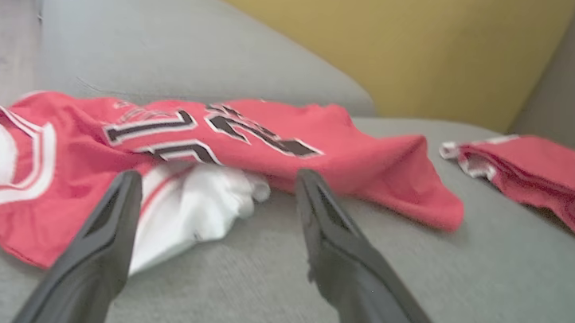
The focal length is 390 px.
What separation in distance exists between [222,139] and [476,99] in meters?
0.68

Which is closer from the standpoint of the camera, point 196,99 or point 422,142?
point 422,142

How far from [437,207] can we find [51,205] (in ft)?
0.85

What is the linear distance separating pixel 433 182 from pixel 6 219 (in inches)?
11.13

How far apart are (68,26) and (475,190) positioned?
684 millimetres

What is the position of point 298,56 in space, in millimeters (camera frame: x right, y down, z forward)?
(20, -209, 788)

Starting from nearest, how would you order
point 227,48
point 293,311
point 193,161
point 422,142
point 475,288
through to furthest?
point 293,311 < point 193,161 < point 475,288 < point 422,142 < point 227,48

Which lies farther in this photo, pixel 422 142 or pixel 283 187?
pixel 422 142

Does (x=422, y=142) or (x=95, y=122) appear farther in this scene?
(x=422, y=142)

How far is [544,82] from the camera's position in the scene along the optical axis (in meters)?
0.87

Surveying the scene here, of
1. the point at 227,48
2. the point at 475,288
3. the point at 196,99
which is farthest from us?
the point at 227,48

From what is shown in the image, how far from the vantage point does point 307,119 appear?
36.2 centimetres

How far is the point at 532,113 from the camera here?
890mm

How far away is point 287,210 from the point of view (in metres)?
0.27

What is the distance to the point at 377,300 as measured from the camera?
0.07 m

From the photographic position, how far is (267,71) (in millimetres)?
648

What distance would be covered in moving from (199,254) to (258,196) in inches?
2.26

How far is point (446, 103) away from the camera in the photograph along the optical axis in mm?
762

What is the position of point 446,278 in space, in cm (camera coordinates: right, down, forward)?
(9.5, 7.1, 25.6)

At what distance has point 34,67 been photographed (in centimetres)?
120.9

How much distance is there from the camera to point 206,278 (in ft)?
0.64

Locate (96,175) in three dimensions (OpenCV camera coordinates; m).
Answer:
(-0.111, 0.009, 0.214)

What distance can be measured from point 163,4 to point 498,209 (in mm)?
780
